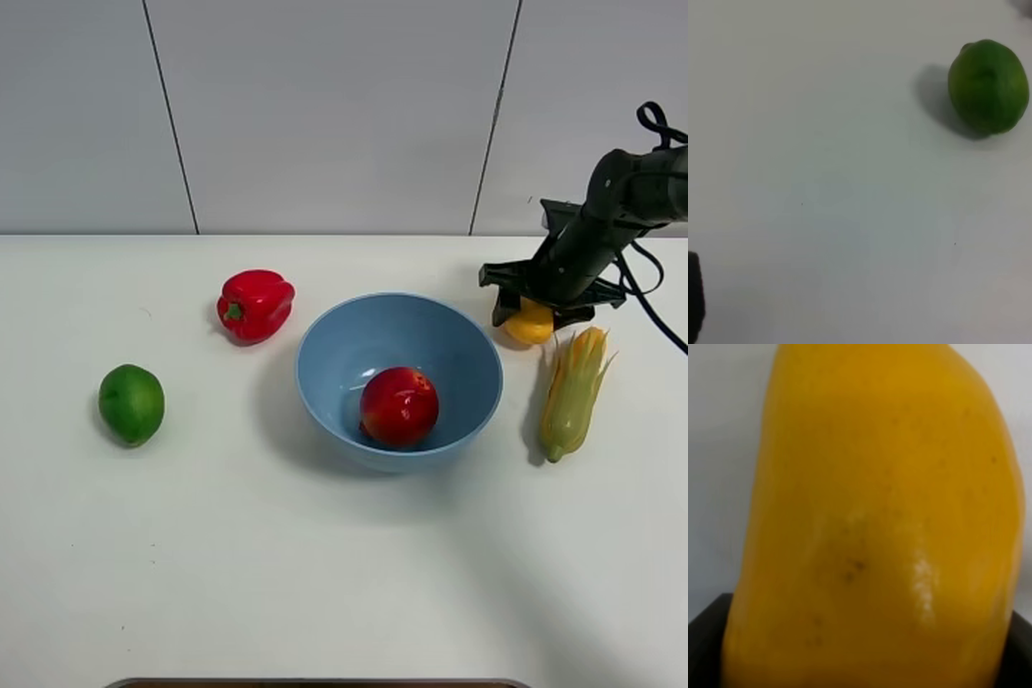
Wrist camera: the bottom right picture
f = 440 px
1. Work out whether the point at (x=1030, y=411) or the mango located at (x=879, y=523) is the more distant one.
The point at (x=1030, y=411).
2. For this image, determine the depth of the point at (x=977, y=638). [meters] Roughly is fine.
0.08 meters.
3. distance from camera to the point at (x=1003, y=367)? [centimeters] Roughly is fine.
12 centimeters.
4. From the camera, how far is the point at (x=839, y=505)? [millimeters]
78 millimeters.
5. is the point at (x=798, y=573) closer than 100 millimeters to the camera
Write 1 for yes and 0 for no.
1
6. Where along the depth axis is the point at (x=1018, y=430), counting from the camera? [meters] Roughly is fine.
0.12 meters.
